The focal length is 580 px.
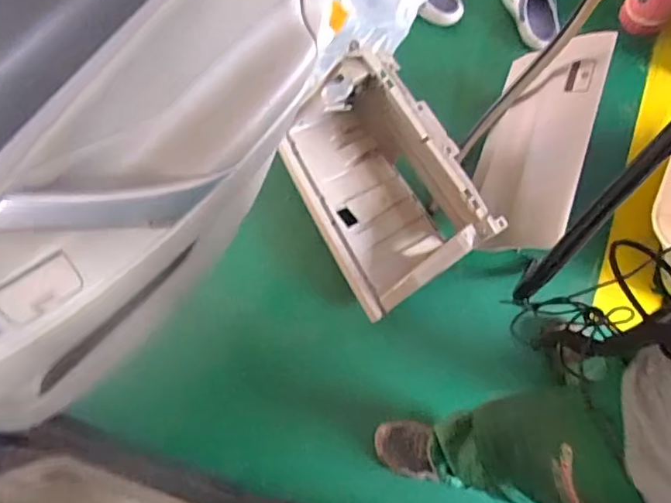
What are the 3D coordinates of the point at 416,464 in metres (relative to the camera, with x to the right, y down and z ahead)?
(0.178, 0.461, 1.263)

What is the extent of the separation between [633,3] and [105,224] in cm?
146.2

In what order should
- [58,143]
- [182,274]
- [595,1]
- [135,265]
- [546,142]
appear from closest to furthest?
1. [58,143]
2. [135,265]
3. [182,274]
4. [595,1]
5. [546,142]

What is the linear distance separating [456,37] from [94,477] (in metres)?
1.393

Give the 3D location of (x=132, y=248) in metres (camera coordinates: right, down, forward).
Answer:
(-0.248, -0.005, 0.725)

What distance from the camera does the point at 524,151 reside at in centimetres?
134.3

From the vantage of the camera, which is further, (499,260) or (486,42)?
(486,42)

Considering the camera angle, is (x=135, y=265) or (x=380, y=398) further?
(x=380, y=398)

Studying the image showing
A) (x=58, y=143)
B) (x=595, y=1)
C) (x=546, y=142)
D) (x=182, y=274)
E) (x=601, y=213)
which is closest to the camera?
(x=58, y=143)

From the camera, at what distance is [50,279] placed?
2.269ft

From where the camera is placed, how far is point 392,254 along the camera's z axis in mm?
1350

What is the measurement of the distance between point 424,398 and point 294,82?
840 mm

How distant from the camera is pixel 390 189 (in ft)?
4.666

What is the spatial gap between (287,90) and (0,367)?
482 mm

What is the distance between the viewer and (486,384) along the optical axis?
1319mm

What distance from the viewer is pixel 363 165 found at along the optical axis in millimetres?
1442

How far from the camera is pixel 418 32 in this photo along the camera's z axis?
1.574 meters

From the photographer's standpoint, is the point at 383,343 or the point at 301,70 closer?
the point at 301,70

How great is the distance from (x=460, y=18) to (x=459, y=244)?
733 mm

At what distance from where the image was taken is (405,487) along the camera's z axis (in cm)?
126.1

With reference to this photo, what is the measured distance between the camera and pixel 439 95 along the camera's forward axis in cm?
171.3

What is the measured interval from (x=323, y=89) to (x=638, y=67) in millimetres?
860

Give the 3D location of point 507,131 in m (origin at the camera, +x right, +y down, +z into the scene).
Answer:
(0.422, -0.293, 1.370)
